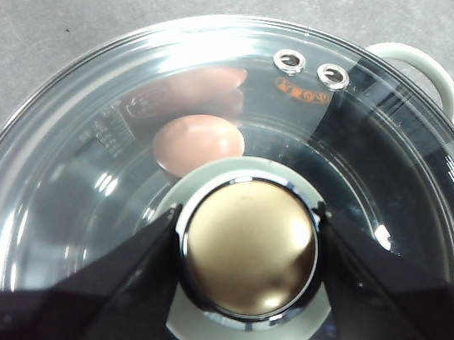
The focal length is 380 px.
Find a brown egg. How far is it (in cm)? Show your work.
Position in the image: (199, 142)
Endpoints: (154, 156), (236, 127)
Apparent size = √((236 − 154)² + (156 − 127)²) = 87 px
Physical size ≈ 5.0 cm
Depth = focal length × physical size ÷ apparent size = 380 × 5.0 ÷ 87 = 21.8 cm
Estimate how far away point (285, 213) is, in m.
0.111
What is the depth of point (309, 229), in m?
0.112
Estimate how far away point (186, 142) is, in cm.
20.7
